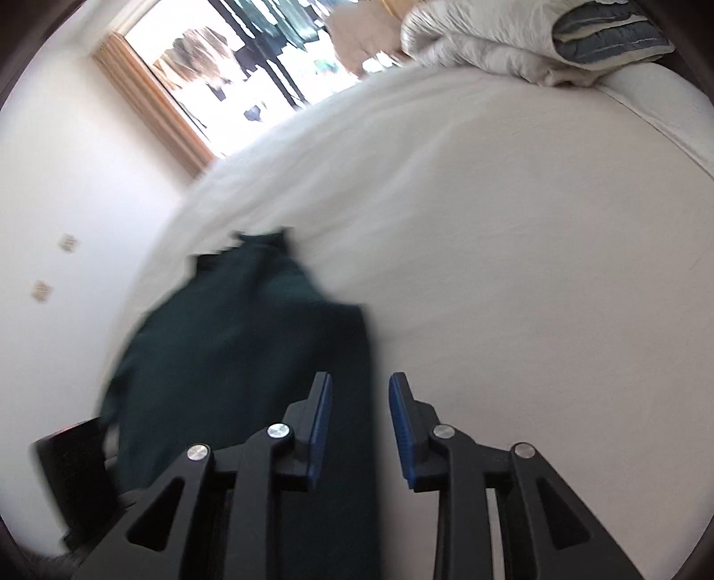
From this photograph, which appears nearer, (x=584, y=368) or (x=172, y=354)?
(x=584, y=368)

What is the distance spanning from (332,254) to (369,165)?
193mm

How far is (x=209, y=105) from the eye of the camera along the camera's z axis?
2086mm

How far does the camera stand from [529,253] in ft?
0.66

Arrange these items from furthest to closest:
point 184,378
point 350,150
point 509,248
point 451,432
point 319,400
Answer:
point 350,150 → point 184,378 → point 509,248 → point 319,400 → point 451,432

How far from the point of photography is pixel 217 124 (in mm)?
2324

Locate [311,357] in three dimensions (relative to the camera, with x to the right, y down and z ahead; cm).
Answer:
(-3.6, 4.2, 22.6)

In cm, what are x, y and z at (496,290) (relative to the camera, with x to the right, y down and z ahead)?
(11.3, -1.4, 19.9)

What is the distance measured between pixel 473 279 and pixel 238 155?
3.868 feet

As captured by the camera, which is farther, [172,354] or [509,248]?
[172,354]

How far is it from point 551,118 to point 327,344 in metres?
0.52

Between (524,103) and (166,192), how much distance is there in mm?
2252

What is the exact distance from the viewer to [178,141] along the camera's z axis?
163.2 centimetres

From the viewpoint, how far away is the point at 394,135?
43.0 cm

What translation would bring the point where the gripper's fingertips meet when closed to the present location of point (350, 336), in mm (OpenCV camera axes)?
(-5, -13, 96)

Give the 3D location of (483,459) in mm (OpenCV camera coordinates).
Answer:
(38, 45, 66)

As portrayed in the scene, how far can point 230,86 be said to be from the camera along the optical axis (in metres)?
2.02

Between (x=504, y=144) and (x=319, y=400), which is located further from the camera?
(x=504, y=144)

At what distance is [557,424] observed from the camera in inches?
5.09

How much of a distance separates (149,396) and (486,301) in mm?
449

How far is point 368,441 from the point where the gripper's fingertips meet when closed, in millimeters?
73

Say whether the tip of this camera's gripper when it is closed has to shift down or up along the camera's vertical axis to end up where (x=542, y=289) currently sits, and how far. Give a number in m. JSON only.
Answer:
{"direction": "up", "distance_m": 0.051}

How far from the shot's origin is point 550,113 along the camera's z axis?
30.7cm

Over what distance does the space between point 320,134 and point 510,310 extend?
26.12 inches

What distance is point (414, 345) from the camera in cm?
20.6

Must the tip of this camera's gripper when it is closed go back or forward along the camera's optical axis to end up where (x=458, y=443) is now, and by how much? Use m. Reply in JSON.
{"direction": "back", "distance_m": 0.059}

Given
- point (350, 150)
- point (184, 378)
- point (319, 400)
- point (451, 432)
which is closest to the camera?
point (451, 432)
